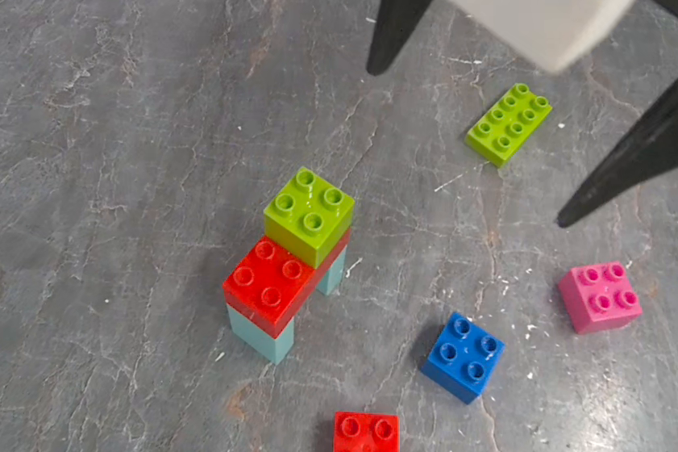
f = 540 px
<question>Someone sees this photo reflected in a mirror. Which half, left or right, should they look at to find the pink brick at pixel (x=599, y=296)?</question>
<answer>left</answer>
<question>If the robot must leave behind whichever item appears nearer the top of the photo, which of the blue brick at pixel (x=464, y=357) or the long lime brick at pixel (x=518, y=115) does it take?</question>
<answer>the blue brick</answer>
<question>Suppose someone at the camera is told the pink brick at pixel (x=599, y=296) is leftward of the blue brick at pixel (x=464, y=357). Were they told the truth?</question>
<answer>no</answer>
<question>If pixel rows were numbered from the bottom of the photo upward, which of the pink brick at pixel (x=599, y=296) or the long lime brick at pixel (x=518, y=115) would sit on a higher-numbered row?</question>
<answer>the long lime brick</answer>
